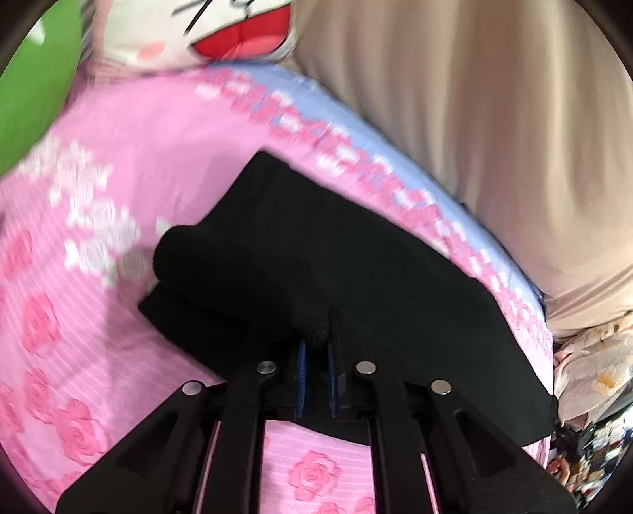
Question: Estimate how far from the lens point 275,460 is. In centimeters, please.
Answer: 11 centimeters or so.

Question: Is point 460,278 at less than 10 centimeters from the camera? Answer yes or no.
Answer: No

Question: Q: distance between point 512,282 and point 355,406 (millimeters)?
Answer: Somewhere around 640 millimeters.

